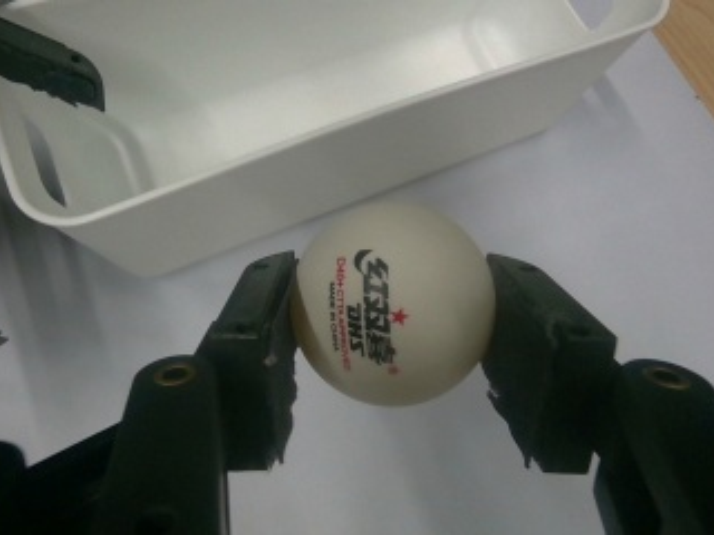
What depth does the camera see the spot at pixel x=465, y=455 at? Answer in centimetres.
24.2 centimetres.
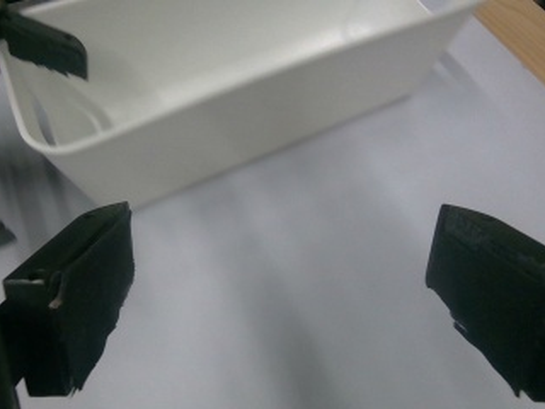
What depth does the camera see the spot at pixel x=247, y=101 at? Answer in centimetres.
19.8 centimetres.
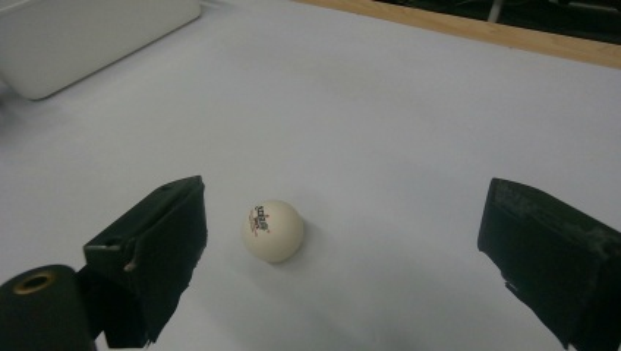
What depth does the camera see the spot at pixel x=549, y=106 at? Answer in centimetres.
29.3 centimetres.
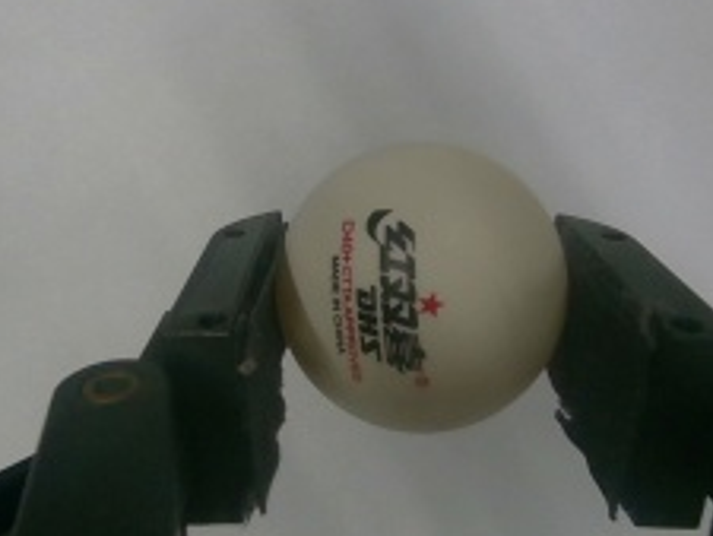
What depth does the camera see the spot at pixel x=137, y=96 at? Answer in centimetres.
21.2 centimetres.
